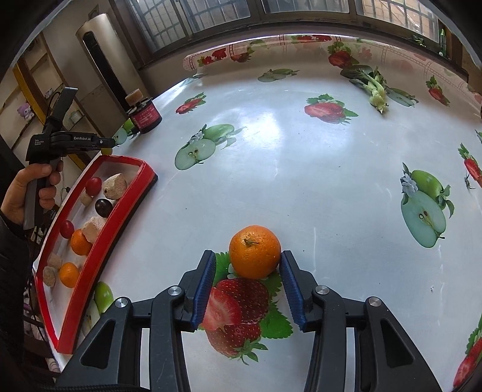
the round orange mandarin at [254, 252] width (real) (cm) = 3
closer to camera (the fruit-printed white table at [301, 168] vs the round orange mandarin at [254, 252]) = round orange mandarin
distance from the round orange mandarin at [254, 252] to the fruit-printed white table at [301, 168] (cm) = 10
